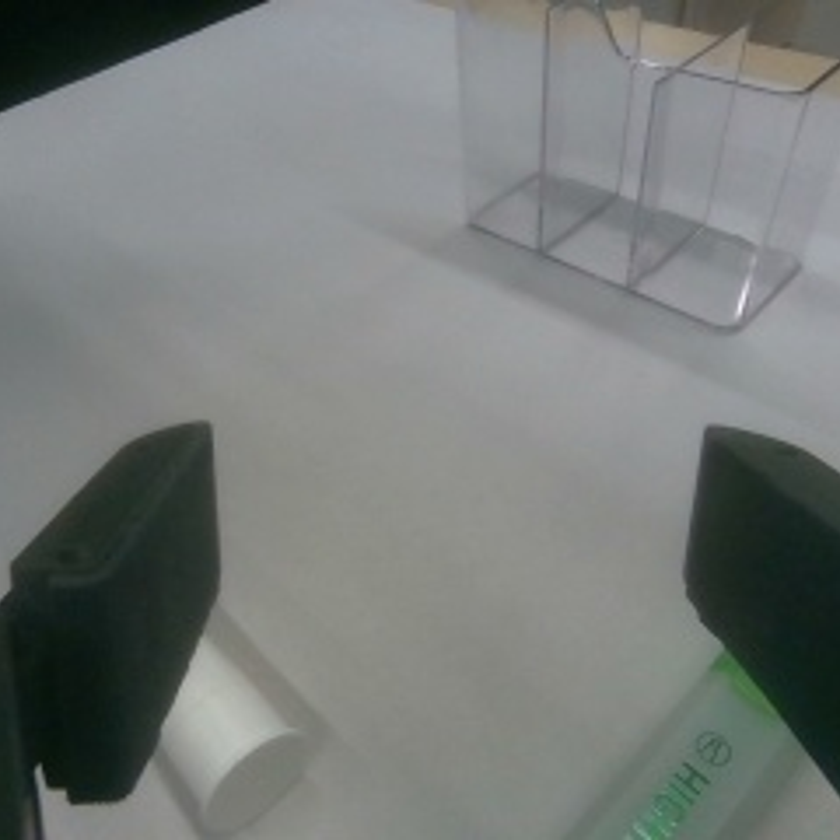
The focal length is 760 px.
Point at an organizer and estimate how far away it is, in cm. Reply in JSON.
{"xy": [656, 110], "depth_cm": 23.3}
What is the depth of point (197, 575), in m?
0.09
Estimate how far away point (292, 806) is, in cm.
17.4
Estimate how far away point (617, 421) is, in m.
0.25
